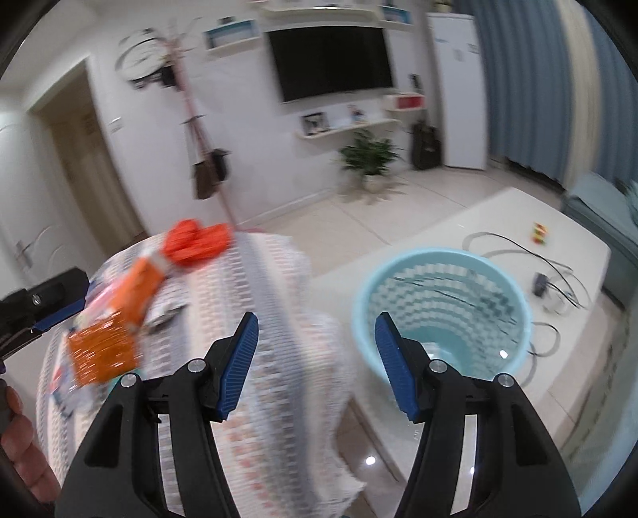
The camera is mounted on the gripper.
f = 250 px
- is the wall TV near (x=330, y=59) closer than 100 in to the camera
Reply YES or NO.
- YES
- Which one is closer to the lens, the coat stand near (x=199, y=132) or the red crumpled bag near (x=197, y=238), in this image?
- the red crumpled bag
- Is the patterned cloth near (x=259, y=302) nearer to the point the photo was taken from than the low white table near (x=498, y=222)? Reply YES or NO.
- YES
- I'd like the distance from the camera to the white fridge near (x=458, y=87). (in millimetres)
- 1577 mm
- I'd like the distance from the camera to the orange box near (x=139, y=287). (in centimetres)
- 25.4 cm
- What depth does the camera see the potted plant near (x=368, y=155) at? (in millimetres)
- 1779 mm
